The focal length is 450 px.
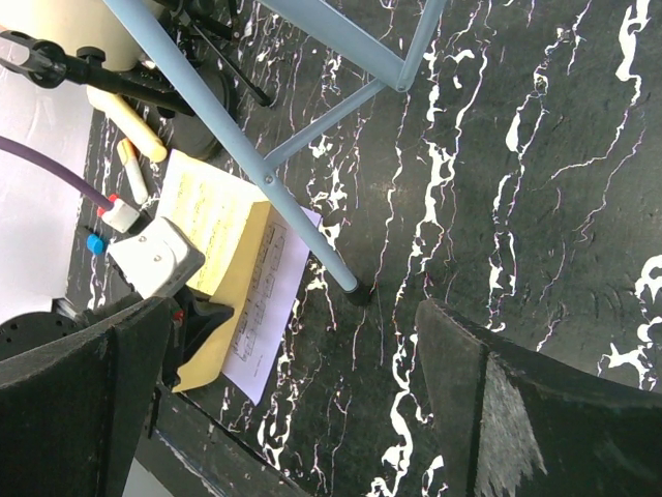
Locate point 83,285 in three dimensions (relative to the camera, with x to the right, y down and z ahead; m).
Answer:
(-0.438, 0.065, 0.770)

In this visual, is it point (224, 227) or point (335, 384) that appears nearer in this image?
point (335, 384)

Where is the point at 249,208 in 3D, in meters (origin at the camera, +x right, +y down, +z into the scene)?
(-0.090, -0.044, 0.493)

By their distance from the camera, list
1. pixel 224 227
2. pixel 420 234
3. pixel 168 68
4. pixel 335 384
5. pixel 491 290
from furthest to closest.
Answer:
1. pixel 224 227
2. pixel 335 384
3. pixel 420 234
4. pixel 491 290
5. pixel 168 68

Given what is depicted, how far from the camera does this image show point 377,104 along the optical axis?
396mm

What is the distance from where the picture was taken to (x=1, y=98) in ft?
2.326

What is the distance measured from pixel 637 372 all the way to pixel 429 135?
213 millimetres

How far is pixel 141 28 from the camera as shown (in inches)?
7.69

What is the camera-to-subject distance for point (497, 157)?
1.067 feet

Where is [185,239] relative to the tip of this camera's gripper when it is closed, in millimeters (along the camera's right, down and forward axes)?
(-84, -25, 148)

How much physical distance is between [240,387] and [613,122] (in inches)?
16.08

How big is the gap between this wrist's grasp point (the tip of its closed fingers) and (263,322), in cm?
32.9

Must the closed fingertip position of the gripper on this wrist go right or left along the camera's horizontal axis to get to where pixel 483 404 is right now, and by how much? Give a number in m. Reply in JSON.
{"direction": "right", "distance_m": 0.045}

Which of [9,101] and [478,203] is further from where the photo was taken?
[9,101]

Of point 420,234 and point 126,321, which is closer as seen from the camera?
point 126,321

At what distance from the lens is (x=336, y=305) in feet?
1.335

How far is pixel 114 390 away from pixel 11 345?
0.180m

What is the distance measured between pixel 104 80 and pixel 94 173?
37.6cm

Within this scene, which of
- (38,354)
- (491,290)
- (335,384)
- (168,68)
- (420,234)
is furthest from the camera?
(335,384)

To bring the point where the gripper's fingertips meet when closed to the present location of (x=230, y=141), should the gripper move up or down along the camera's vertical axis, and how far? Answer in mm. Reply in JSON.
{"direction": "up", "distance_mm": 78}

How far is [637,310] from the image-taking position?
266 millimetres

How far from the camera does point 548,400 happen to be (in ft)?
0.225

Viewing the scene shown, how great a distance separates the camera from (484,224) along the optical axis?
0.327 meters

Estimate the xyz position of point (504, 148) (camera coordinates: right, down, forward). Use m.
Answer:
(0.122, -0.071, 0.322)

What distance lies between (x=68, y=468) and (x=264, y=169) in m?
0.202

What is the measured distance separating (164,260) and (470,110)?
0.246 meters

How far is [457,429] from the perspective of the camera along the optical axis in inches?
4.32
